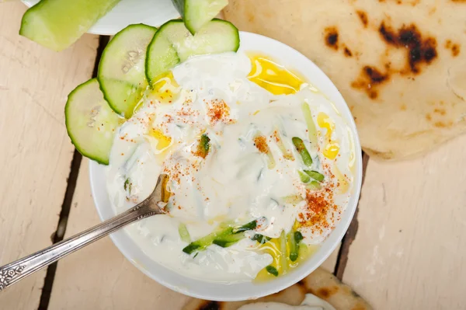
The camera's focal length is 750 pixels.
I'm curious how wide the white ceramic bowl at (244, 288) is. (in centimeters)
13.3 cm.
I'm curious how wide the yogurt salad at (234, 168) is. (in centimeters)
12.4 cm.
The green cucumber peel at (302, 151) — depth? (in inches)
15.0 in.
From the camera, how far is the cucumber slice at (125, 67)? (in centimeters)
38.5 cm.
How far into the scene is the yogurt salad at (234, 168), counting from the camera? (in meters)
0.378 m.
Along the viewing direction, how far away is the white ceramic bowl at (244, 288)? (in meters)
0.388 m.
